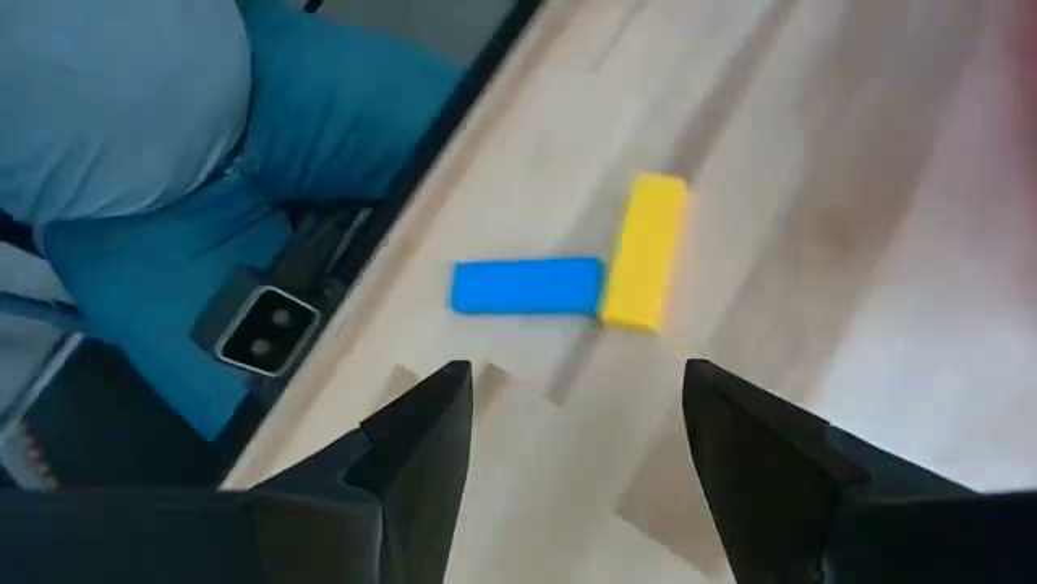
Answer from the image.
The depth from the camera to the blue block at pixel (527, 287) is 25 centimetres.
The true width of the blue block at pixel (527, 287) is 3 centimetres.
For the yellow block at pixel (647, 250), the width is 3 centimetres.
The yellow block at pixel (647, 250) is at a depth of 24 centimetres.
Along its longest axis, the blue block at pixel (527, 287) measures 8 centimetres.
